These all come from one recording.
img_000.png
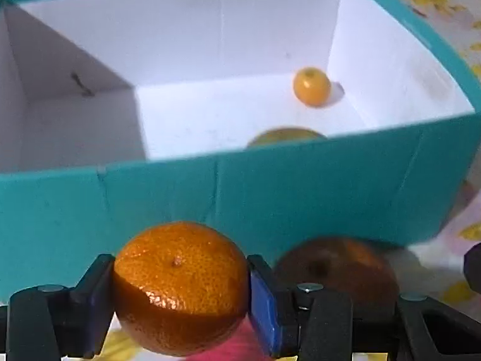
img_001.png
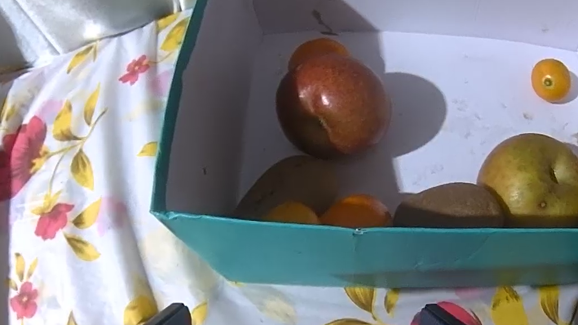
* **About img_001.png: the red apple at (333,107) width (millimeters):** 67
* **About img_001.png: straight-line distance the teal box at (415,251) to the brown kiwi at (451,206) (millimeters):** 48
